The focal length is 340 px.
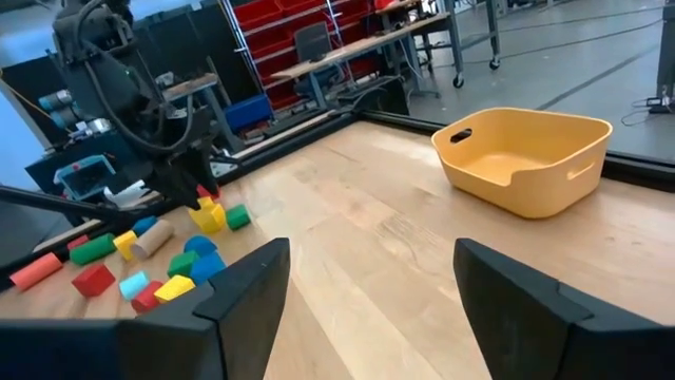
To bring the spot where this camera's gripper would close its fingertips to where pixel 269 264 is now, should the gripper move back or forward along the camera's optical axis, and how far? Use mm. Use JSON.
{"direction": "back", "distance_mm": 23}

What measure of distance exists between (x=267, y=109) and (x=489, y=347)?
12.601 ft

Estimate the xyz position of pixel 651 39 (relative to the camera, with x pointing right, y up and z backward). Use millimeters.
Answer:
(2645, 1285, -2895)

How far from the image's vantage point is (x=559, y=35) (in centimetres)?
365.3

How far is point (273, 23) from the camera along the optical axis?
347.0cm

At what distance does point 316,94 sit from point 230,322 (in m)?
3.448

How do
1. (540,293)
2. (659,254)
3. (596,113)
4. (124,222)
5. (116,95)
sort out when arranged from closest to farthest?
(540,293) < (659,254) < (116,95) < (124,222) < (596,113)

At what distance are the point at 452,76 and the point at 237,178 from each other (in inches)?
142.43

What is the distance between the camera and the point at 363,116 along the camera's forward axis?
750mm

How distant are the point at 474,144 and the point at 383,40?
2.999m

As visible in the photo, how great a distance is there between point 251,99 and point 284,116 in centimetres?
38.8

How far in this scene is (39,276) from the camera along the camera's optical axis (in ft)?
1.808

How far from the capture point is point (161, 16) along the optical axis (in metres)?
3.261

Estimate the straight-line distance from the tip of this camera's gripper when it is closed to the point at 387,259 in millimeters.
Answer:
228

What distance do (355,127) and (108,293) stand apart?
52.0cm

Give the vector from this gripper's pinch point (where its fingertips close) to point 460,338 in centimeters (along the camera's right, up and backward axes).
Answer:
(7.2, -8.2, -12.5)

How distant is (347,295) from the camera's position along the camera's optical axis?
0.305 metres

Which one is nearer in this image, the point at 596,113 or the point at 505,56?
the point at 596,113

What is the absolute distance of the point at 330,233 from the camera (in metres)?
0.400

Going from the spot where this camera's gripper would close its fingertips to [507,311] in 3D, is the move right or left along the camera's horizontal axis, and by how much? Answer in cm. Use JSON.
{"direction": "right", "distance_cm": 2.8}

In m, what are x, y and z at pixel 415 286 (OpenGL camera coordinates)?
(0.064, -0.080, -0.288)

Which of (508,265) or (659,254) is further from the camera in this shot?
(659,254)

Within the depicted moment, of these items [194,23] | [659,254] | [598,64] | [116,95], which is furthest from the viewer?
[194,23]

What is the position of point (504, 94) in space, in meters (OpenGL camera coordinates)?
(1.398, 0.817, -2.888)

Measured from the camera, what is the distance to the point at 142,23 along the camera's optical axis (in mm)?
3223

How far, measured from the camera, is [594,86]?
98.57 inches

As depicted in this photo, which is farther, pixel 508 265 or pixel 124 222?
pixel 124 222
